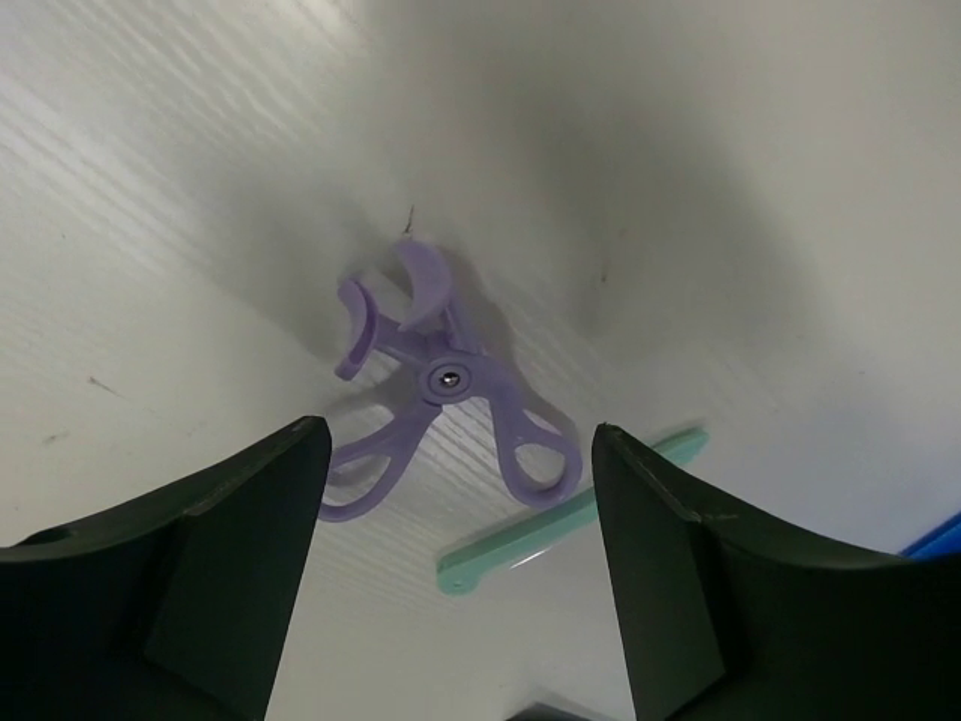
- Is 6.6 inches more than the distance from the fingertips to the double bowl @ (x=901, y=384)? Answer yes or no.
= no double bowl in view
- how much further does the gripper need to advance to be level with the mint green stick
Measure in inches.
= 0.3
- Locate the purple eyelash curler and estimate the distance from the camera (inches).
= (x=443, y=382), 6.1 inches
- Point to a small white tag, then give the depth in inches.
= no small white tag in this image
